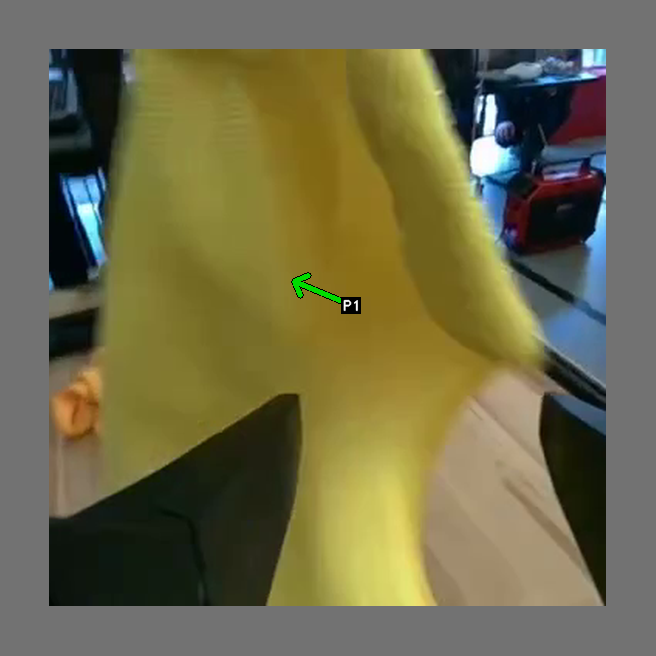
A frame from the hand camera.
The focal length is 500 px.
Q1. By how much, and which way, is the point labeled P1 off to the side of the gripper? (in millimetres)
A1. left: 33 millimetres

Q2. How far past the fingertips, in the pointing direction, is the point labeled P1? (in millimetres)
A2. 30 millimetres

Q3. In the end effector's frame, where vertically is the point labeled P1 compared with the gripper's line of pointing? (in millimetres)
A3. up: 21 millimetres

